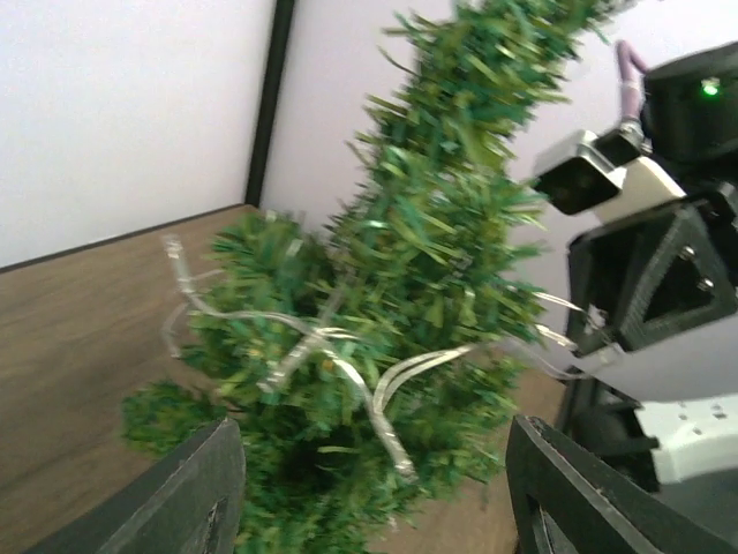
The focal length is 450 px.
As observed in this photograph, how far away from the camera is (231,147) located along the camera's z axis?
35.29 inches

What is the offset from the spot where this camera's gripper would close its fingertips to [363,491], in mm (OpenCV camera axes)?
(-5, 66, 120)

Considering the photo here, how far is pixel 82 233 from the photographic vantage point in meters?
0.709

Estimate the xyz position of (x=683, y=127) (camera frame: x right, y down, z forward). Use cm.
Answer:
(19.6, -9.7, 28.2)

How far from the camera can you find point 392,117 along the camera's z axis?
15.0 centimetres

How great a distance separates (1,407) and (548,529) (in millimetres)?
546

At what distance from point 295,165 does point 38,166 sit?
0.450 m

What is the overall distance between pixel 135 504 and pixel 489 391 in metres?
0.159

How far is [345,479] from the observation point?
0.217 metres

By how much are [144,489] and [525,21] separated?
5.92 inches

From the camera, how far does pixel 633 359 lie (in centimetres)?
73.3

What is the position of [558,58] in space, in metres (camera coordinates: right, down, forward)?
(0.057, -0.069, 0.139)

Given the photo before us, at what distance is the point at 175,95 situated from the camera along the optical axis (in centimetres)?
73.2

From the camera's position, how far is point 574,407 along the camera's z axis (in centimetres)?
69.1

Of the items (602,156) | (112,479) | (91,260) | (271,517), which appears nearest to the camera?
(271,517)

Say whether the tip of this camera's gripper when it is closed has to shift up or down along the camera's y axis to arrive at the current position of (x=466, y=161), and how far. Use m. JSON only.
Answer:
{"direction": "up", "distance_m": 0.075}

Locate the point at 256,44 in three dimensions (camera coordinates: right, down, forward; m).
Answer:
(-0.215, -0.434, 0.822)

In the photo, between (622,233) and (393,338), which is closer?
(393,338)

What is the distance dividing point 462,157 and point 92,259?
0.682 m

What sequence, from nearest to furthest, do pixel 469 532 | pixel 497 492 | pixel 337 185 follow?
pixel 469 532, pixel 497 492, pixel 337 185

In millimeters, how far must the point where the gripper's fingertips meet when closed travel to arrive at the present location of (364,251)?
79

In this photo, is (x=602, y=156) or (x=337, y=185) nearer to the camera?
(x=602, y=156)

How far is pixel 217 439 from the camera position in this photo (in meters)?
0.080

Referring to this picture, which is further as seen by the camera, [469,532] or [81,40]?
[81,40]

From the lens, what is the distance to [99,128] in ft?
2.134

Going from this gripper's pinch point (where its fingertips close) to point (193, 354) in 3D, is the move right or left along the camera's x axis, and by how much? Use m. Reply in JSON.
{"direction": "left", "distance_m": 0.081}

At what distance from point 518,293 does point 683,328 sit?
127 mm
